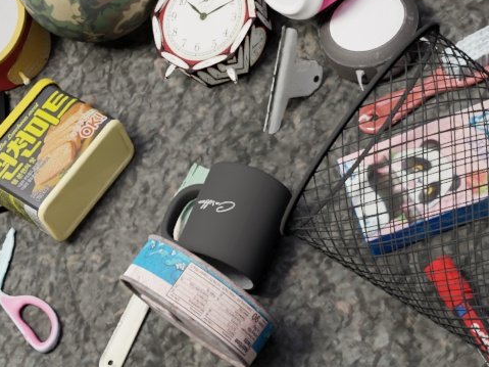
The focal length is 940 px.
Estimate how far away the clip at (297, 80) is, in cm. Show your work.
Opposite edges: (292, 27), (272, 134)
True span: about 10.2 cm
Apparent span = sqrt((292 - 272)^2 + (134 - 27)^2) = 109 px
Distance from the camera = focal length * true span / apparent span = 940 * 10.2 / 109 = 88.0 cm
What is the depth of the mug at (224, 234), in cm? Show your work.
Opposite edges: (174, 195), (272, 259)
True span: about 10.3 cm
Apparent span = sqrt((272 - 174)^2 + (259 - 195)^2) = 117 px
Distance from the camera = focal length * true span / apparent span = 940 * 10.3 / 117 = 82.8 cm
